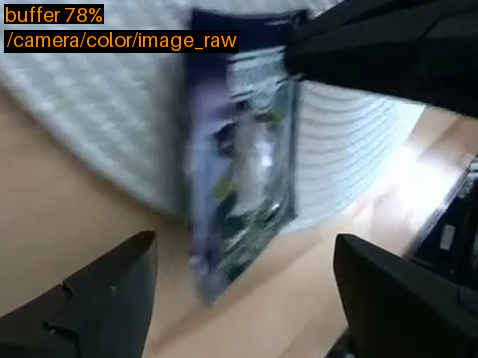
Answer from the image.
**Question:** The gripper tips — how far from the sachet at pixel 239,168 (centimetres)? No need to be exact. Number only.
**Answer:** 3

